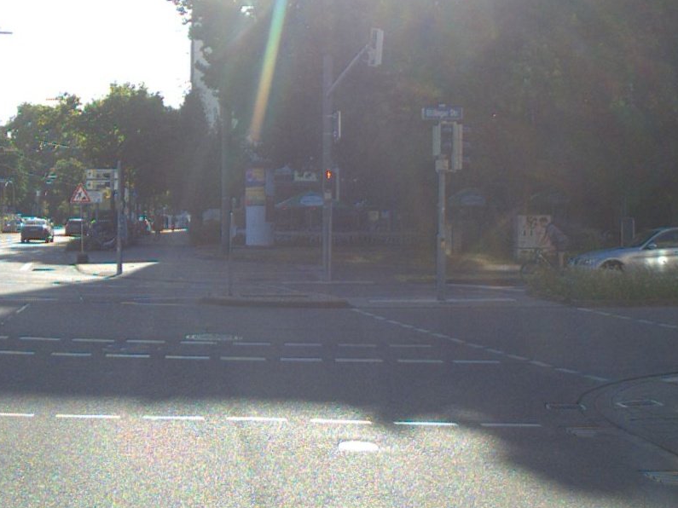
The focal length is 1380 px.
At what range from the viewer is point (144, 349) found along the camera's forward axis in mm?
16815

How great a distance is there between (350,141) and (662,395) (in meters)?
34.1

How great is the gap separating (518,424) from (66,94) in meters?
68.8

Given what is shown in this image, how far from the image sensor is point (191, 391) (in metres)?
13.0

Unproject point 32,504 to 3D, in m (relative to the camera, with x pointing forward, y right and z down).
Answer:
(7.60, -1.71, 1.33)

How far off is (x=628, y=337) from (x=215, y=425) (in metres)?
10.0

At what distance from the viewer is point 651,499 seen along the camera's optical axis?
8.49 meters

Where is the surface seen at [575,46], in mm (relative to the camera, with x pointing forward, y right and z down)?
(42469, 7138, -6030)

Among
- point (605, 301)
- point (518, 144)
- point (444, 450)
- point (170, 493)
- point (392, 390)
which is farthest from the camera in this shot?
point (518, 144)

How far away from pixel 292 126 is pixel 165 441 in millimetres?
36568

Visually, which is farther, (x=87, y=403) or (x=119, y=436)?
(x=87, y=403)

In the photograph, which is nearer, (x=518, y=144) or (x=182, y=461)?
(x=182, y=461)

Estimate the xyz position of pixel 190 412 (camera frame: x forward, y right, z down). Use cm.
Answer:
(1161, -125, 128)

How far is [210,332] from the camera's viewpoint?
19.4 metres

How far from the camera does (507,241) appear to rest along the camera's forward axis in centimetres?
4978

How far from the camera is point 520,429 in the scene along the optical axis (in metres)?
11.3

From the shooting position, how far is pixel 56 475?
340 inches

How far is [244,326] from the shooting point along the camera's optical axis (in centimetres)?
2043

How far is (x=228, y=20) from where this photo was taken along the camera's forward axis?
4745 centimetres

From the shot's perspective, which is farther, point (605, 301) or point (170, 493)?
point (605, 301)

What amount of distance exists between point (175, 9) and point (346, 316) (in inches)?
1248

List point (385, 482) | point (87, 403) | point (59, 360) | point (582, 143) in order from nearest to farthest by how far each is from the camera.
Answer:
point (385, 482) → point (87, 403) → point (59, 360) → point (582, 143)

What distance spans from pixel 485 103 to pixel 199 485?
118 ft
